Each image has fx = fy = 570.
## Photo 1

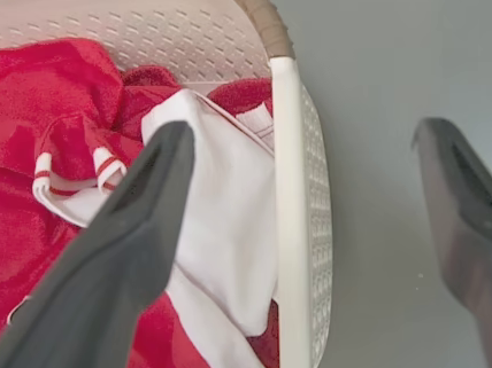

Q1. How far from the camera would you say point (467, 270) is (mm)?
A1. 84mm

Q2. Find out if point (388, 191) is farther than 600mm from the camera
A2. nope

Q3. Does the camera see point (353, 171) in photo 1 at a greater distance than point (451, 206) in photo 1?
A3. yep

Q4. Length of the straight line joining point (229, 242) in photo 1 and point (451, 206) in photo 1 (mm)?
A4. 189mm

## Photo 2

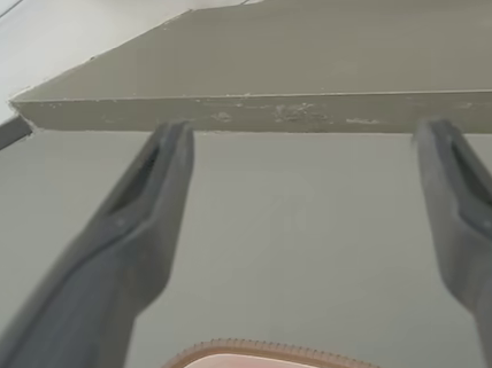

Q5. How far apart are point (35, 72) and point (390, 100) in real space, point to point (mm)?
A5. 661mm

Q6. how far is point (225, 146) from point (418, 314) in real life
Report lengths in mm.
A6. 384mm

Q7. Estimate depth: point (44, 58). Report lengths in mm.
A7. 1013mm

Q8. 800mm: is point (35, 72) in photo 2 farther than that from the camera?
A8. yep

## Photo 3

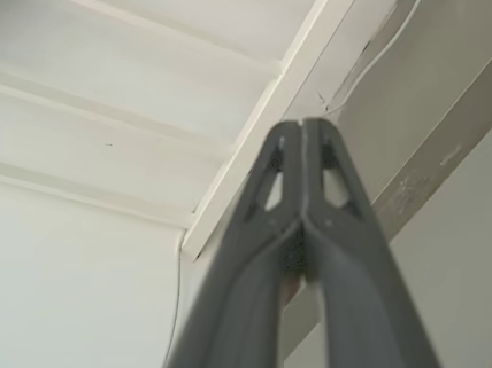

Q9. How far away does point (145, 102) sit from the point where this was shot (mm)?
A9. 1095mm

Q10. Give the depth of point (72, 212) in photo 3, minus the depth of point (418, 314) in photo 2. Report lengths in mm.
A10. 487mm

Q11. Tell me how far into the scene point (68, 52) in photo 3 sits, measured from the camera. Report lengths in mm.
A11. 1035mm

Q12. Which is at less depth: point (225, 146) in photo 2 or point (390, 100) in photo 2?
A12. point (390, 100) in photo 2

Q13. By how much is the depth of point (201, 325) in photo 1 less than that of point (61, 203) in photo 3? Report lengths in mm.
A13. 776mm

